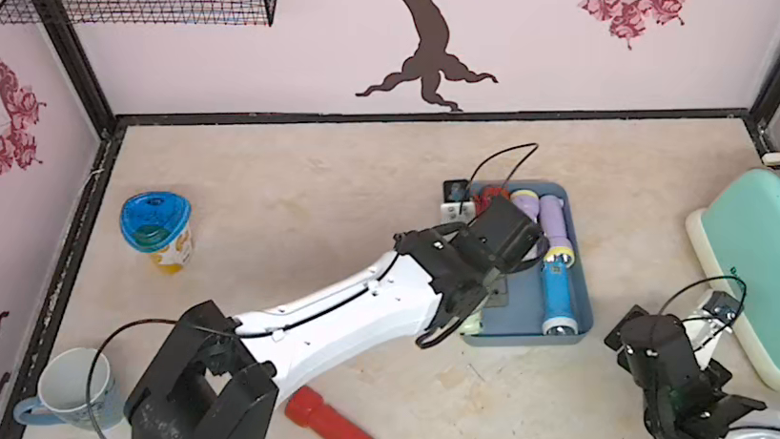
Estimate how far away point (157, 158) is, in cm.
119.0
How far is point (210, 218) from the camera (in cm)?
110.6
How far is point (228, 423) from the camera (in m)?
0.46
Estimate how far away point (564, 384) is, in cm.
92.6
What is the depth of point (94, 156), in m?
1.25
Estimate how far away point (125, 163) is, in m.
1.19
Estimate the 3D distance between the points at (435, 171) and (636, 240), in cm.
33.9
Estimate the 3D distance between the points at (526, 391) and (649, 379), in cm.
24.0
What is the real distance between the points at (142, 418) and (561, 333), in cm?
60.0
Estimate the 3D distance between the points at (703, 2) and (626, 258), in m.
0.44
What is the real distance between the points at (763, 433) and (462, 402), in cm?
39.2
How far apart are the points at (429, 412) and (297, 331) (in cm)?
44.6
